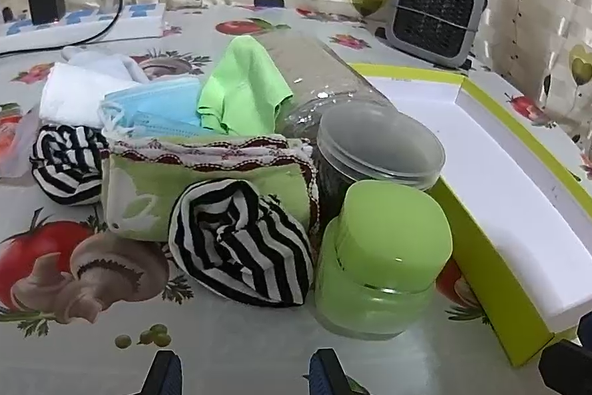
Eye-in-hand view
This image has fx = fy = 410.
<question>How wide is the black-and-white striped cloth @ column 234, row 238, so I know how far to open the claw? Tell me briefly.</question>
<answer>Around 52mm, I'd say.</answer>
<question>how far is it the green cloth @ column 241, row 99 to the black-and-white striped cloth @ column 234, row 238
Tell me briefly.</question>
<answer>approx 123mm</answer>
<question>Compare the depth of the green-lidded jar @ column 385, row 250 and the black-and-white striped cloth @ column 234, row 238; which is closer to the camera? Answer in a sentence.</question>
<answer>The nearer one is the green-lidded jar.</answer>
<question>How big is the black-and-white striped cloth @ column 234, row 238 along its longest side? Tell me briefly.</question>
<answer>Probably 73mm.</answer>
